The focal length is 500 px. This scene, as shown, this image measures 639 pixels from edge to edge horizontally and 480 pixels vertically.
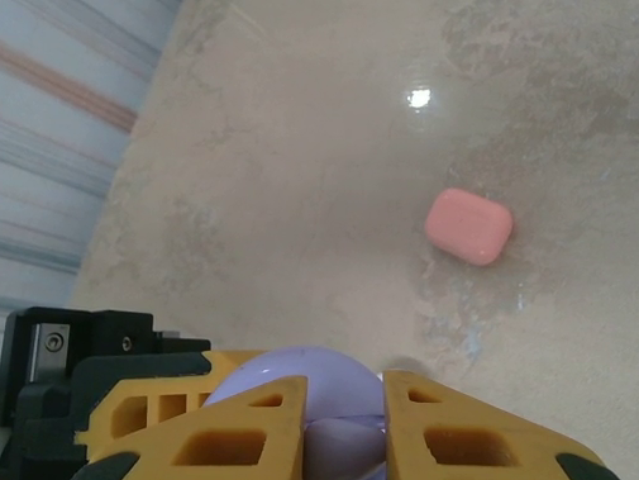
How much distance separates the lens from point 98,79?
28.06 inches

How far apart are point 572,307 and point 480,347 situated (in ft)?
0.214

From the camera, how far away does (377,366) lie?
0.372 meters

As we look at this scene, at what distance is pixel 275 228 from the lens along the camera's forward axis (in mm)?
476

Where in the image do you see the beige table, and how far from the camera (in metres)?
(600, 69), 0.327 metres

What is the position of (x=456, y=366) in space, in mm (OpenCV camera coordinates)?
(93, 86, 336)

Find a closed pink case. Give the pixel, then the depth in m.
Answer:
[468, 224], 0.336 m

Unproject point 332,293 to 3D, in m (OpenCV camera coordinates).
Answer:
(0.011, 0.044, 0.416)

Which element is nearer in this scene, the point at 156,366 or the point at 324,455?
the point at 324,455

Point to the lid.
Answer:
(309,372)

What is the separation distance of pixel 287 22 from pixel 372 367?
1.296 feet

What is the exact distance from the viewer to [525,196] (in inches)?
13.25

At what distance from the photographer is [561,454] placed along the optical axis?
6.3 centimetres

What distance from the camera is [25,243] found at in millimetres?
682

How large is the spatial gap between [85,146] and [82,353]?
0.628 meters

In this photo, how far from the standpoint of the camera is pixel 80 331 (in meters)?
0.169

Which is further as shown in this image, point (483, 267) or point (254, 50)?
point (254, 50)

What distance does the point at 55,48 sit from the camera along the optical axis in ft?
2.186

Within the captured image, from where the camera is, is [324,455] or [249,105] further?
[249,105]

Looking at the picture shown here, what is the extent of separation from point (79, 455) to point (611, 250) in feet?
0.970
